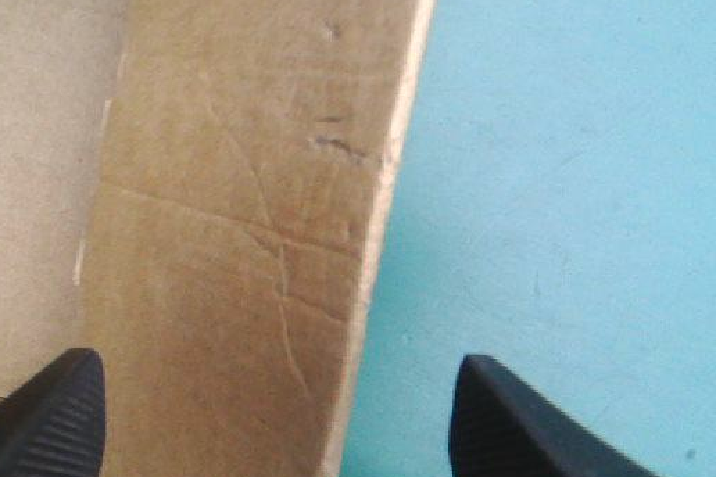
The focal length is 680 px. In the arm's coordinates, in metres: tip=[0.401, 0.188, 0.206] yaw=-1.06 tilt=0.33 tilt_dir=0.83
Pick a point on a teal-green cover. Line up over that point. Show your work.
Teal-green cover: at (577, 129)
Spot straight below the gripper: (309, 298)
Gap right in the image ~ 0.086 m
Gap up in the image ~ 0.059 m
Image right, in the arm's axes = (cos(yaw), sin(yaw)) = (cos(-1.06), sin(-1.06)) = (0.489, -0.872)
Image up, in the arm's axes = (-sin(yaw), cos(yaw)) = (0.872, 0.489)
Move = gap right * image right + gap up * image up = 0.086 * (0.489, -0.872) + 0.059 * (0.872, 0.489) = (0.094, -0.046) m
Target = tip + move = (0.401, 0.188) + (0.094, -0.046) = (0.495, 0.142) m
Distance to move = sqrt(0.094**2 + (-0.046)**2) = 0.105 m
Lined up to begin with (within 0.02 m)? 0.105 >= 0.02, so no
